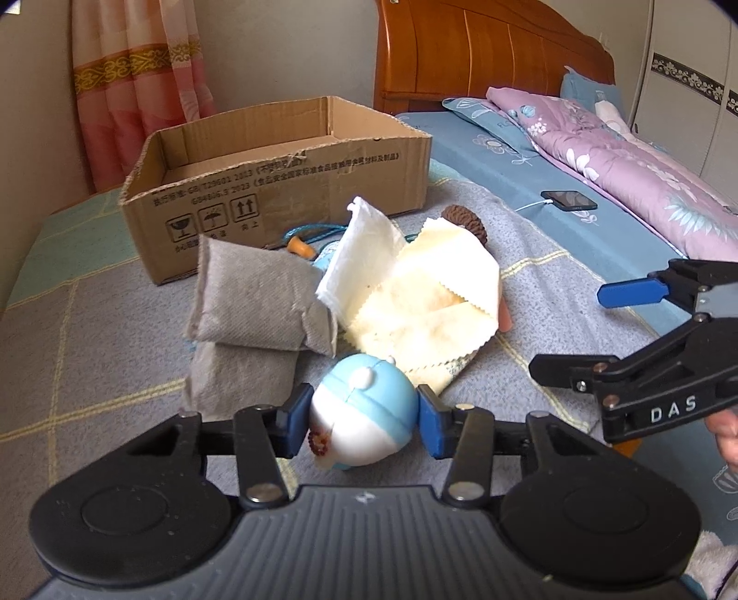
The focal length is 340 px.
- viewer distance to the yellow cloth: 19.5cm
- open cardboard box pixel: (285, 185)
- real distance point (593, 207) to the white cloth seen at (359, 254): 71.3cm
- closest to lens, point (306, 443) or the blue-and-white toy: the blue-and-white toy
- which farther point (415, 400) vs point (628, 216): point (628, 216)
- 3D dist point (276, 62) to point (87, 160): 70.5cm
